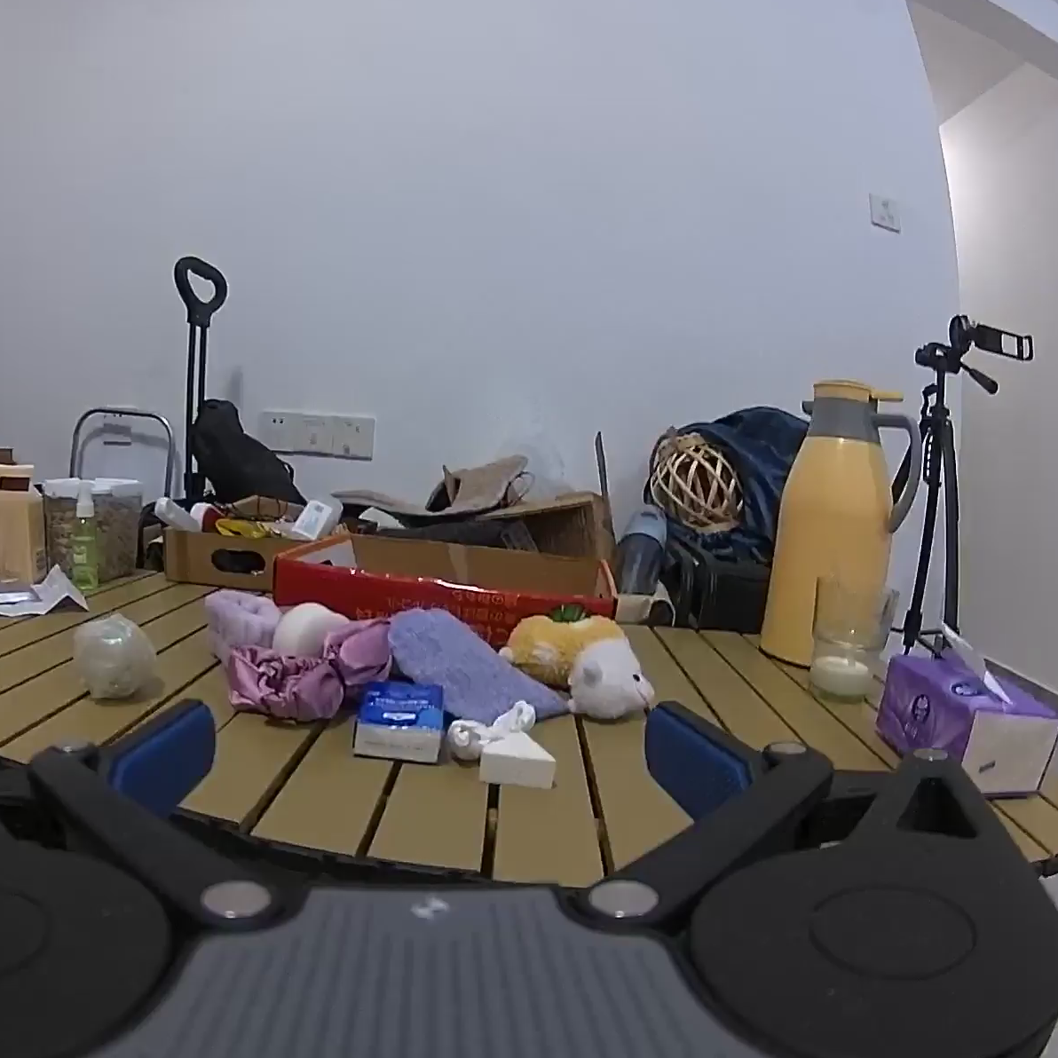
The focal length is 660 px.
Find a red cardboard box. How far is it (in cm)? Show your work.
Position in the image: (364, 576)
Edges: (274, 574), (614, 609)
Span in pixels = sqrt((614 - 274)^2 + (609 - 574)^2) = 342 px
Physical span ≈ 32.0 cm
Depth = focal length * physical span / span in pixels = 660 * 32.0 / 342 = 61.8 cm
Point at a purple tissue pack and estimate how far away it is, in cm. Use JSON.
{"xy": [935, 705], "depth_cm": 35.2}
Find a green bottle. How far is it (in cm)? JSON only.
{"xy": [87, 536], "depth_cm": 72.1}
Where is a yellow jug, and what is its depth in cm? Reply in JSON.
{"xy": [837, 524], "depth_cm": 59.0}
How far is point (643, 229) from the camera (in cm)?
123.4
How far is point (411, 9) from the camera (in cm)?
120.3
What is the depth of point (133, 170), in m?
1.33
